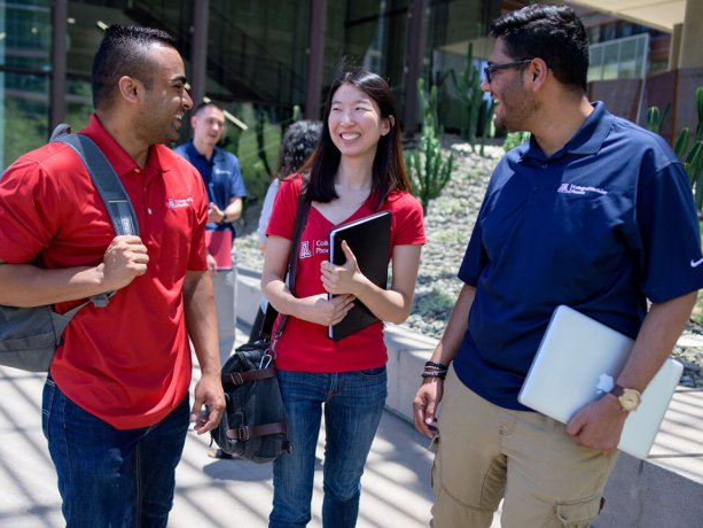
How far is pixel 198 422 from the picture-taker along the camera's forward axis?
2317mm

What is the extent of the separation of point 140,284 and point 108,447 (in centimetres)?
44

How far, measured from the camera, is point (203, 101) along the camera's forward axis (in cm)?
1281

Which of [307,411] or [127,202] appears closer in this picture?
[127,202]

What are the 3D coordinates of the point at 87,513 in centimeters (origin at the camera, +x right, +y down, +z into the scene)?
(-68, 65, 196)

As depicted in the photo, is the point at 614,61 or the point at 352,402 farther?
the point at 614,61

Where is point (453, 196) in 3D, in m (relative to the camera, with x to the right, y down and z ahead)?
(1.50, -0.99, 11.20)

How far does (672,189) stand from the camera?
6.10ft

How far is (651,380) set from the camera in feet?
6.29

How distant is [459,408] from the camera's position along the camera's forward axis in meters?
2.21

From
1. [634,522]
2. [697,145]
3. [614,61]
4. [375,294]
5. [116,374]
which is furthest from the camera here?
[614,61]

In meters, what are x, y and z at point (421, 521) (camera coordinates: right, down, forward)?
(0.33, 1.22, 3.60)

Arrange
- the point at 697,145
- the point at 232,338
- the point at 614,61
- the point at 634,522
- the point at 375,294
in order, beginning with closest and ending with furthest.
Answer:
the point at 375,294
the point at 634,522
the point at 232,338
the point at 697,145
the point at 614,61

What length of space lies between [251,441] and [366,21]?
13981mm

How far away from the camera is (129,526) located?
6.87ft

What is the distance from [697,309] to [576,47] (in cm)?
493

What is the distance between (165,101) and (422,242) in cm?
106

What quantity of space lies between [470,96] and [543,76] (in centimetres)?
1185

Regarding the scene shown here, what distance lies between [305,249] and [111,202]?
2.46 ft

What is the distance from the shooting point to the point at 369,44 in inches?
608

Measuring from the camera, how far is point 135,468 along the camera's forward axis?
2135 millimetres

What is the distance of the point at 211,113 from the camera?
4.97 meters

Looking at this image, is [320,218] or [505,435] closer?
[505,435]
